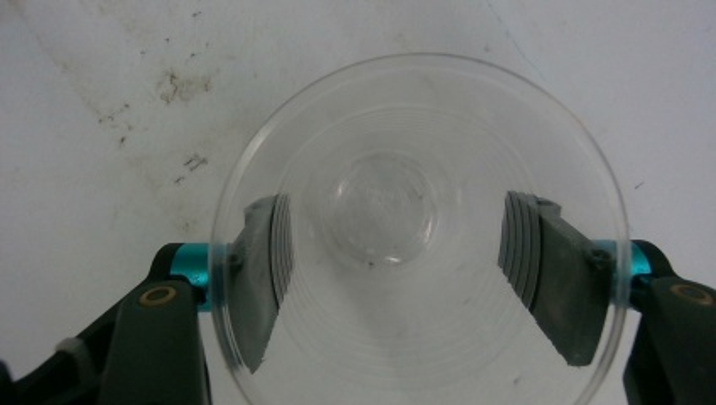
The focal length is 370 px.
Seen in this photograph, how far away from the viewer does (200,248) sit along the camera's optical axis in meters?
0.085

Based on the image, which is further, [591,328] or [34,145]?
[34,145]

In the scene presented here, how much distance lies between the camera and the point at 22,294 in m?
0.150

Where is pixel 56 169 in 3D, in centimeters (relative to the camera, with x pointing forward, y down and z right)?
(14.7, -1.3, -12.2)

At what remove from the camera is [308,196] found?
0.471ft

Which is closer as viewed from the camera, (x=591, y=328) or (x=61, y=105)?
(x=591, y=328)

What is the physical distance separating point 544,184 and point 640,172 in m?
0.045

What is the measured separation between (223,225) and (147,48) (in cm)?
7.8

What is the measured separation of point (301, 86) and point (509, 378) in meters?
0.152

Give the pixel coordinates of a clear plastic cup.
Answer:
(406,210)

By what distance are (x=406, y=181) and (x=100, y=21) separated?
137 millimetres

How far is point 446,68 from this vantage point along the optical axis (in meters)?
0.145

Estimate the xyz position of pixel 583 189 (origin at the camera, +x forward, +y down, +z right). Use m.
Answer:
(0.152, -0.005, 0.094)

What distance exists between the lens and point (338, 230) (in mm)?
145

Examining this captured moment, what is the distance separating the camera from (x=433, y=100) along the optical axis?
0.144 m

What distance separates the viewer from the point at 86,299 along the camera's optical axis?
151mm

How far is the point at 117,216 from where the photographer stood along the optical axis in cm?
14.9
